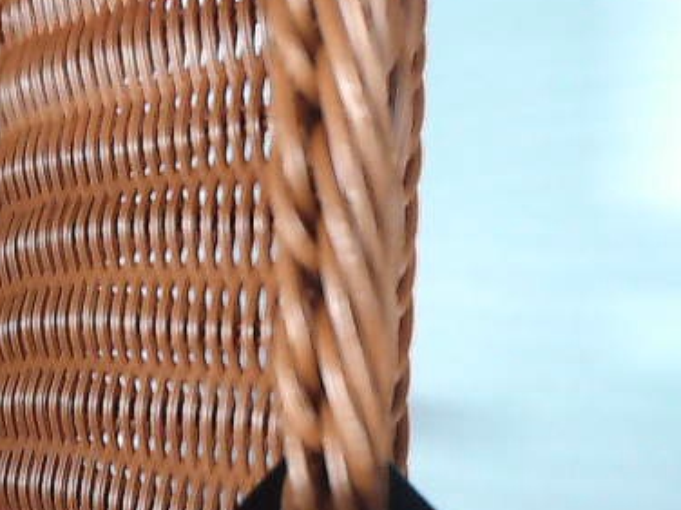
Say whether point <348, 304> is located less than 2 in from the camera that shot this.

nope

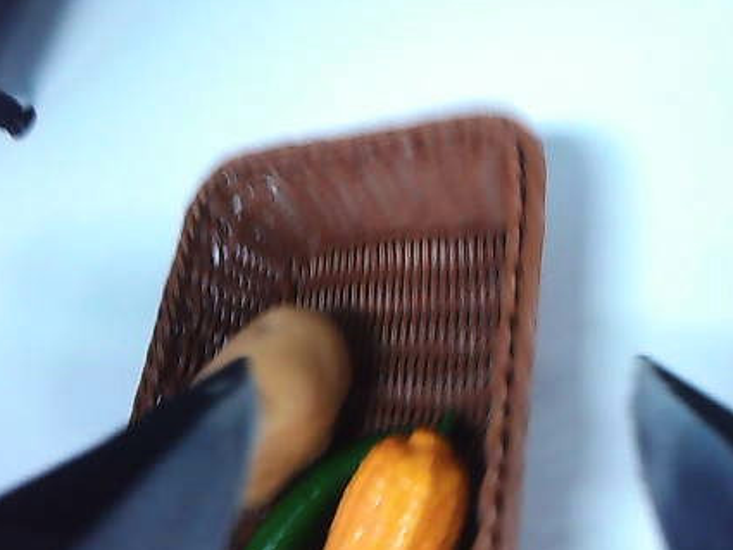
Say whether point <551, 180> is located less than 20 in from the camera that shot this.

yep

